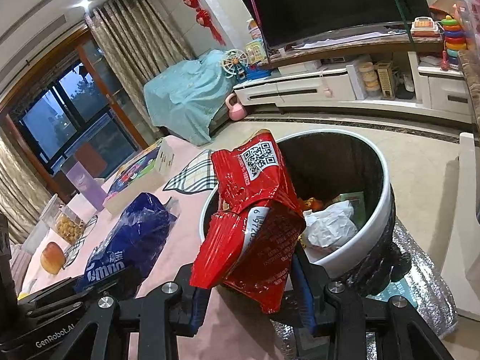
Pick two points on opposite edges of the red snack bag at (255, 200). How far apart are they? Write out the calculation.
Physical size ≈ 7.9 cm
Endpoints: (240, 291), (268, 131)
Apparent size = √((268 - 240)² + (291 - 131)²) = 162 px
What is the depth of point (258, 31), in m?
1.537
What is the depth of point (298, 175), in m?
0.308
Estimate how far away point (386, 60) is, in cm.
90.1
